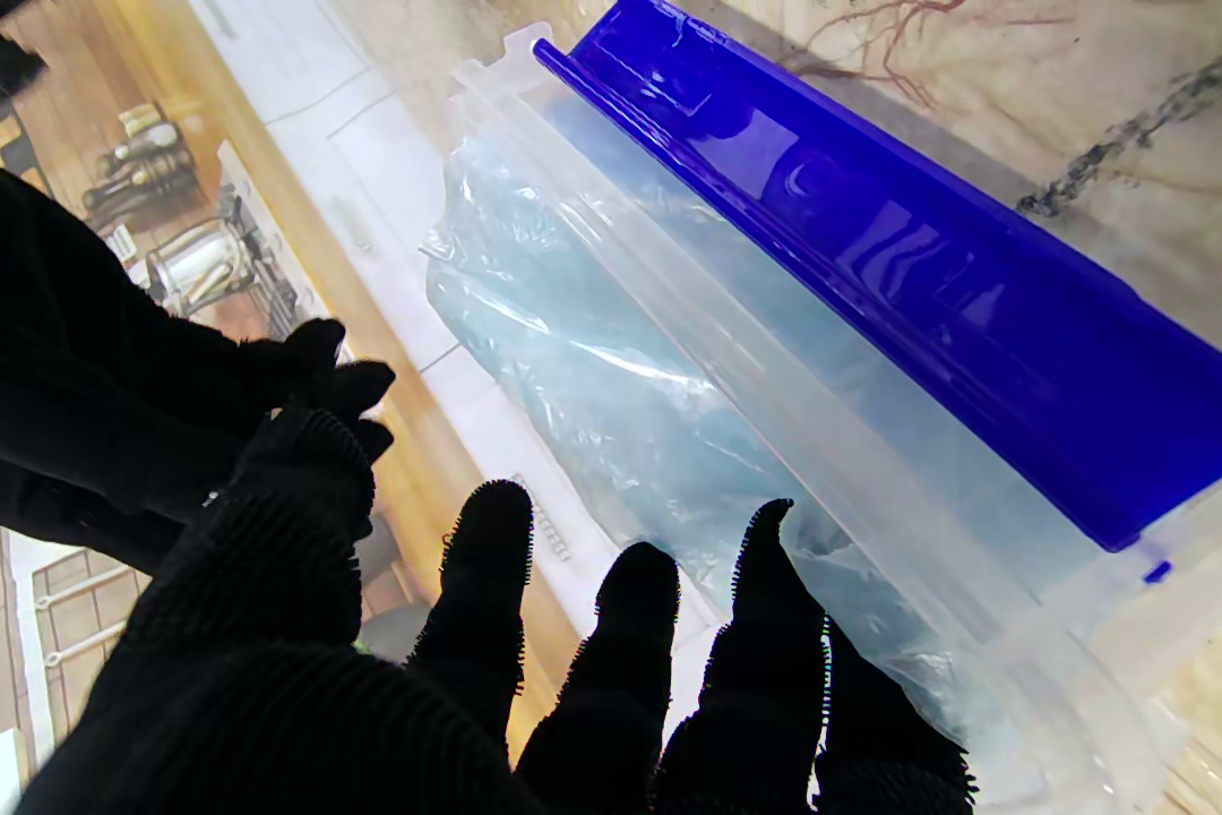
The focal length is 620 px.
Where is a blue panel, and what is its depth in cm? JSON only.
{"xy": [918, 283], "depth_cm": 10.2}
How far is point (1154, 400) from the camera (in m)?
0.084
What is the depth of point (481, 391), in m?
0.513
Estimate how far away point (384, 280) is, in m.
0.569
